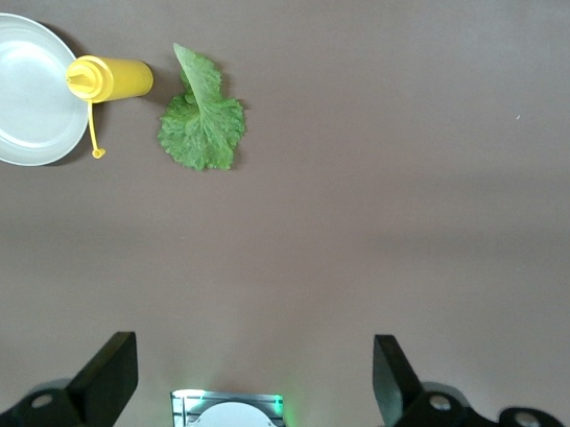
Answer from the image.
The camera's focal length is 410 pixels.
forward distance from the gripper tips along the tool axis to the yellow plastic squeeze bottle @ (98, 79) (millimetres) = 264
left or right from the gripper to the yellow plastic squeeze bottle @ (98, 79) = left
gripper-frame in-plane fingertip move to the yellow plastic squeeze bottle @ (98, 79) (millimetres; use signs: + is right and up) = [-176, 149]
